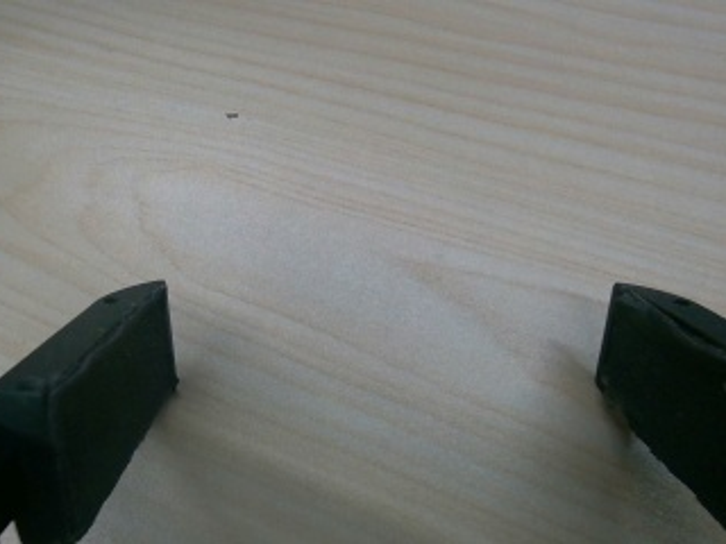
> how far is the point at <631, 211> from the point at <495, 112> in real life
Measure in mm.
43
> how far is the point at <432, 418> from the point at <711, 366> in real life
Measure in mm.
47
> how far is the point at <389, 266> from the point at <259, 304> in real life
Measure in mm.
30
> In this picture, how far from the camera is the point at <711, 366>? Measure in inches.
2.6
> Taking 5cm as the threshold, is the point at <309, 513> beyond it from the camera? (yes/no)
yes
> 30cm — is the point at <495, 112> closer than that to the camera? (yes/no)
yes
